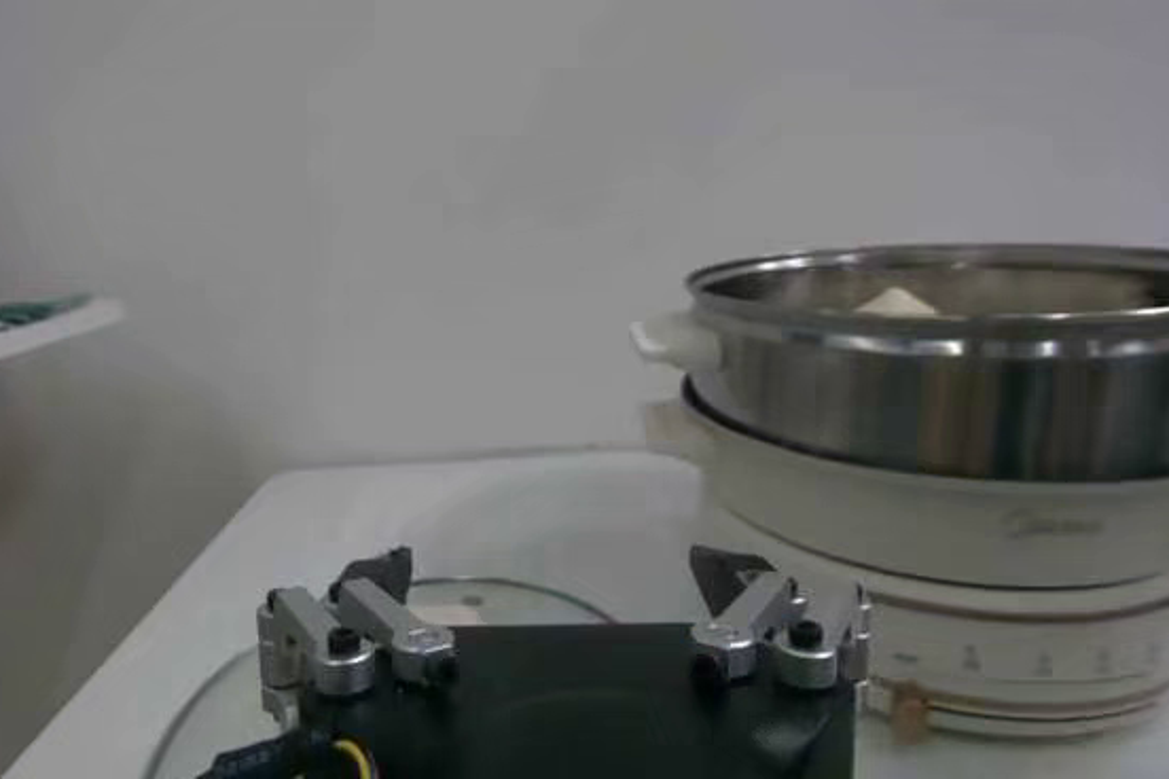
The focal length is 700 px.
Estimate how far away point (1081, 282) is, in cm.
46.6
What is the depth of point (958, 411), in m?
0.30
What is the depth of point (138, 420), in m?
0.77
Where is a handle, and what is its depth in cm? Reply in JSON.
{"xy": [672, 341], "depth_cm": 40.0}
